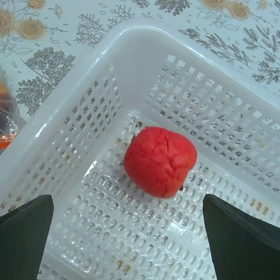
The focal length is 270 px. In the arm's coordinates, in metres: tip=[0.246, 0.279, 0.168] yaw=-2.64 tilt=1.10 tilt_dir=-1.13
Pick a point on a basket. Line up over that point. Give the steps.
Basket: at (66, 140)
Going straight down, the gripper lands at: (113, 214)
Gap right in the picture ≈ -0.045 m
Gap up in the picture ≈ 0.060 m
Picture right, in the arm's axes = (cos(yaw), sin(yaw)) = (cos(-2.64), sin(-2.64)) = (-0.877, -0.481)
Picture up, in the arm's axes = (-sin(yaw), cos(yaw)) = (0.481, -0.877)
Move = gap right * picture right + gap up * picture up = -0.045 * (-0.877, -0.481) + 0.060 * (0.481, -0.877) = (0.068, -0.031) m
Target = tip + move = (0.246, 0.279) + (0.068, -0.031) = (0.314, 0.248) m
Length of the move = sqrt(0.068^2 + (-0.031)^2) = 0.075 m
Lined up before moving (within 0.02 m)? 0.075 >= 0.02, so no
